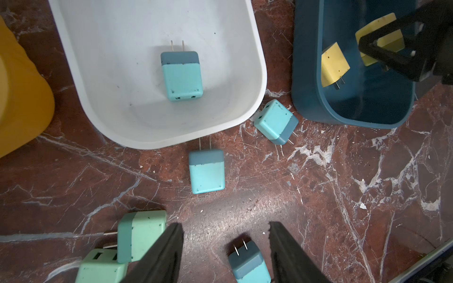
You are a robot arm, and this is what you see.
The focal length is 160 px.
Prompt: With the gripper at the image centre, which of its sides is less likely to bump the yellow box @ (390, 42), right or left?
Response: Left

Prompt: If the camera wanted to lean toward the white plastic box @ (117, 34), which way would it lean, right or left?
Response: Left

